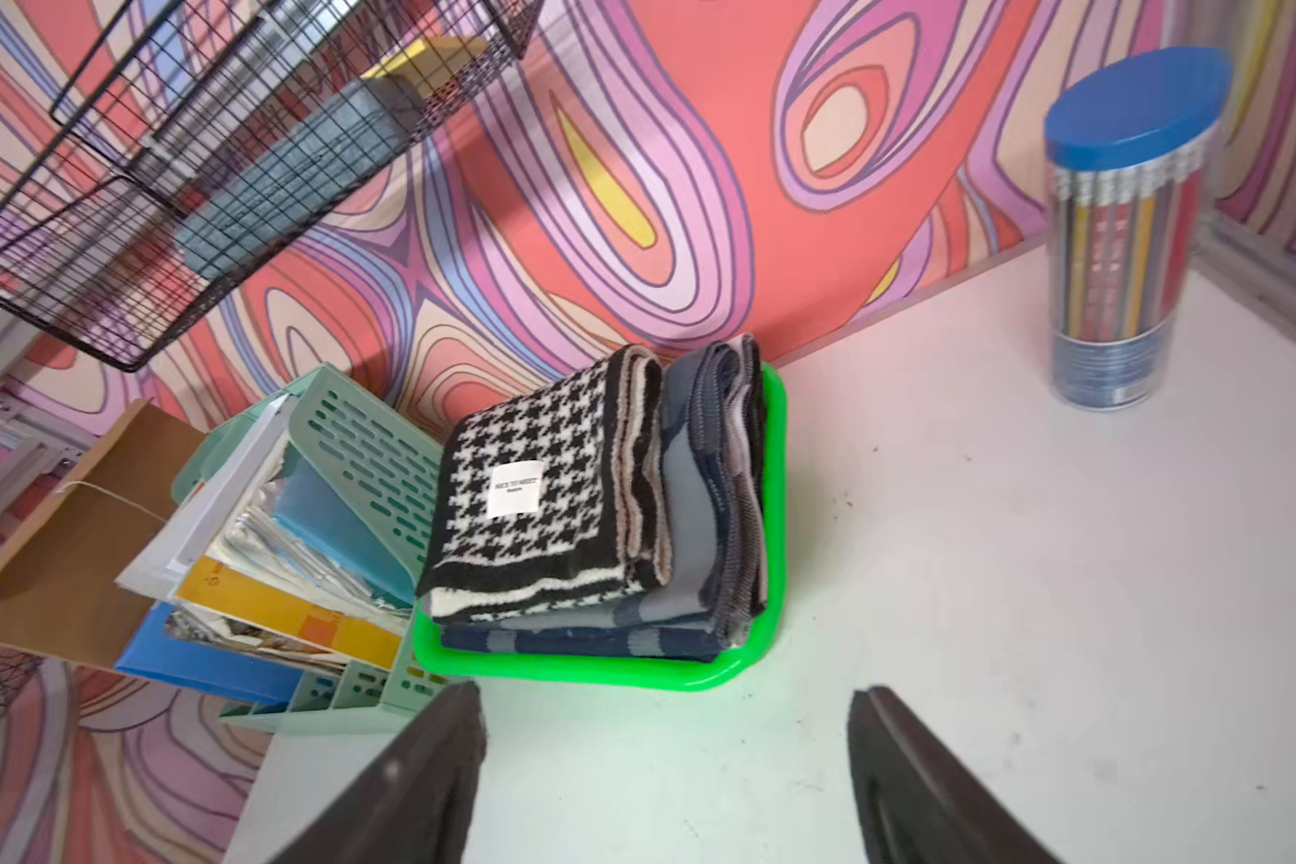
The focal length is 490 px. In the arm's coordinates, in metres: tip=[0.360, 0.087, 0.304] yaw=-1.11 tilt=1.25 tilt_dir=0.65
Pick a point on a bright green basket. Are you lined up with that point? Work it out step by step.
Bright green basket: pixel (555, 668)
Going straight down, the gripper lands at: (923, 850)
Offset right in the image ~ -0.217 m
Offset up in the image ~ 0.101 m
Image right, in the arm's axes = (cos(yaw), sin(yaw)) = (cos(-1.11), sin(-1.11)) = (0.445, -0.896)
Image up, in the arm's axes = (-sin(yaw), cos(yaw)) = (0.896, 0.445)
Move = offset right * image right + offset up * image up = -0.217 * (0.445, -0.896) + 0.101 * (0.896, 0.445) = (-0.006, 0.239) m
Target = tip + move = (0.360, 0.087) + (-0.006, 0.239) = (0.354, 0.326) m
Length of the move = sqrt((-0.006)**2 + 0.239**2) = 0.239 m
Lined up (within 0.02 m)? 0.239 >= 0.02, so no
